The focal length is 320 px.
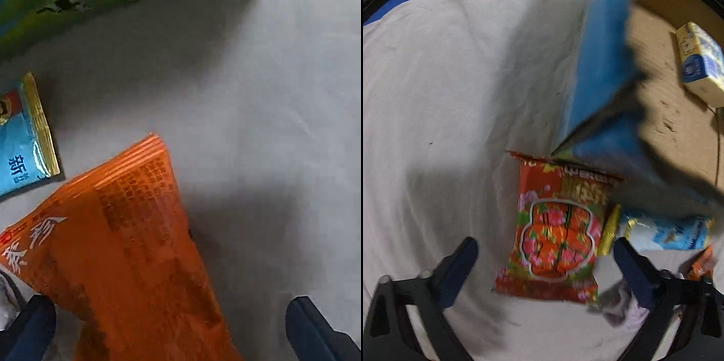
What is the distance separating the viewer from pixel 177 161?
154 millimetres

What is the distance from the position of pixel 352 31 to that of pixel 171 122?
107 millimetres

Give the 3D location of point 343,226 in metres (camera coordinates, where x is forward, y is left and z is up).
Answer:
(0.139, -0.080, -0.021)

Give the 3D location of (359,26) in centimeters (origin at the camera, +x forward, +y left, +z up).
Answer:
(13.2, -9.3, 8.3)

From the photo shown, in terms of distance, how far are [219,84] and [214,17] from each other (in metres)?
0.039

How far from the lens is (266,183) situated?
0.481 ft

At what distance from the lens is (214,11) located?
0.150m

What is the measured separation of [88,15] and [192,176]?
4.36 inches

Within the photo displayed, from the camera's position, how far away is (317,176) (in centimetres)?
14.1

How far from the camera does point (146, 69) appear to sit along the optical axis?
0.508 feet

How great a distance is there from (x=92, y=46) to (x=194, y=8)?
5.9 centimetres

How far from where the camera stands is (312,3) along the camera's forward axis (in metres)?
0.137

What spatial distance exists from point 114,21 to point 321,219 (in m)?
0.151

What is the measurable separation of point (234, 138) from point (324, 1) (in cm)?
9.3

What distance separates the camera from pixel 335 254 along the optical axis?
13.9cm

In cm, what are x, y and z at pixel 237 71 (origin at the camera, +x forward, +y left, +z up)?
(14.7, -2.8, 5.4)

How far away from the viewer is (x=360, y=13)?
0.432ft

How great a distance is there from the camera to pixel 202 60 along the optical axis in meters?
0.151
